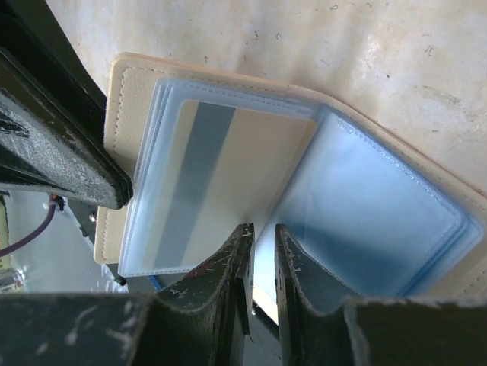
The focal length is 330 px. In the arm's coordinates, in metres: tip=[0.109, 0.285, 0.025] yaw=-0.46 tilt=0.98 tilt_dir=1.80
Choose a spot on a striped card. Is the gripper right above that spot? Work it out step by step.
Striped card: pixel (202, 179)
Going straight down, the gripper lands at: (283, 224)
Offset right in the picture ≈ -0.006 m
Offset up in the picture ≈ 0.026 m
Picture right, in the arm's axes = (cos(yaw), sin(yaw)) = (cos(-0.46), sin(-0.46)) = (0.896, -0.444)
Picture up, in the arm's axes = (-sin(yaw), cos(yaw)) = (0.444, 0.896)
Move = offset right × picture right + offset up × picture up = -0.006 × (0.896, -0.444) + 0.026 × (0.444, 0.896) = (0.006, 0.026) m
Goal = tip + move = (0.109, 0.285) + (0.006, 0.026) = (0.115, 0.311) m
Distance to move = √(0.006² + 0.026²) = 0.027 m
Lined up (within 0.02 m)? 0.027 ≥ 0.02, so no
